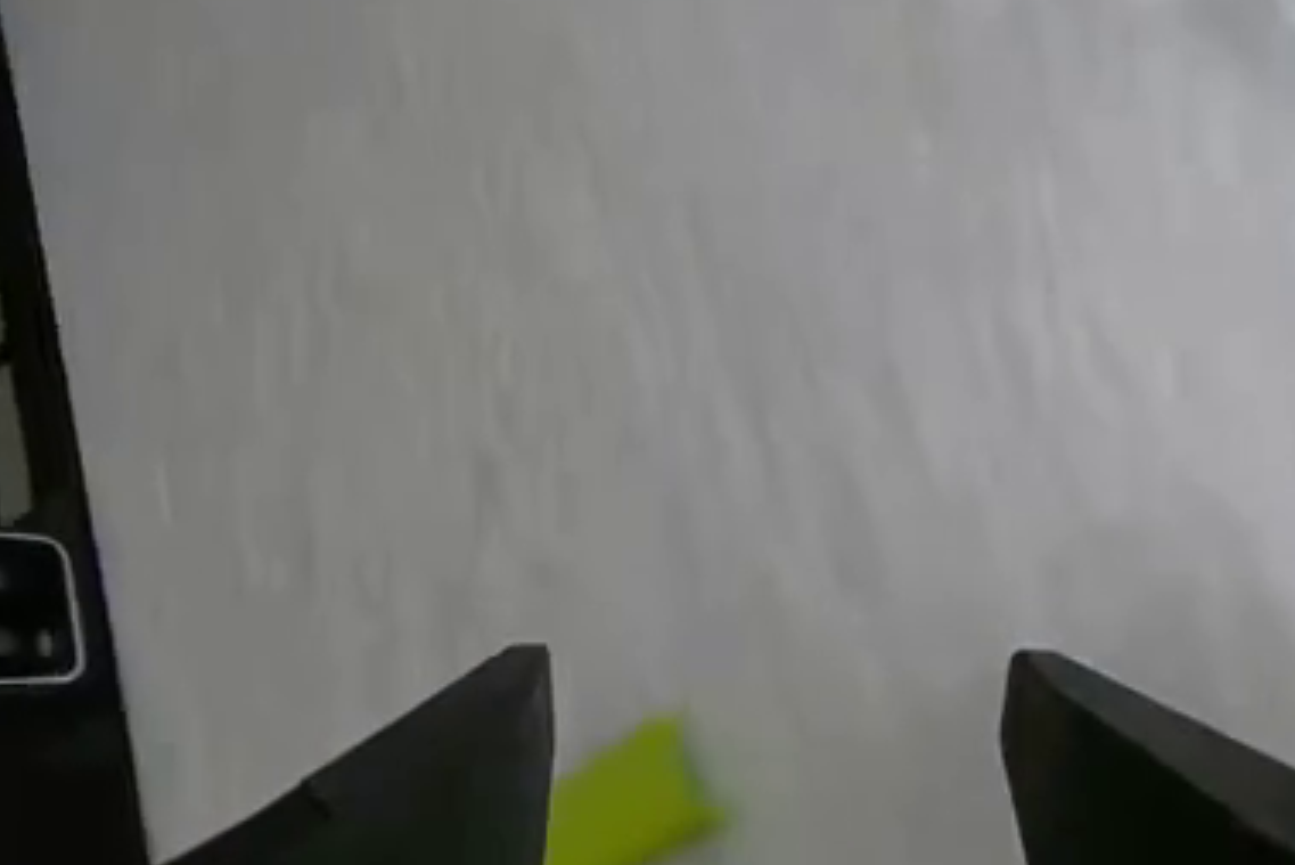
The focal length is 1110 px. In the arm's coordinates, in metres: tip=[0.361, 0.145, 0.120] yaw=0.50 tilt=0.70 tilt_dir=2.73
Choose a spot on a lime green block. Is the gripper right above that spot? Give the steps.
Lime green block: at (633, 812)
Where the gripper would land: (1024, 704)
Gap right in the image ≈ -0.077 m
Gap up in the image ≈ -0.022 m
Image right, in the arm's axes = (cos(yaw), sin(yaw)) = (cos(0.50), sin(0.50)) = (0.878, 0.479)
Image up, in the arm's axes = (-sin(yaw), cos(yaw)) = (-0.479, 0.878)
Move = gap right × image right + gap up × image up = -0.077 × (0.878, 0.479) + (-0.022) × (-0.479, 0.878) = (-0.057, -0.056) m
Goal = tip + move = (0.361, 0.145) + (-0.057, -0.056) = (0.304, 0.089) m
Length of the move = √((-0.057)² + (-0.056)²) = 0.080 m
Lined up (within 0.02 m)? 0.080 ≥ 0.02, so no
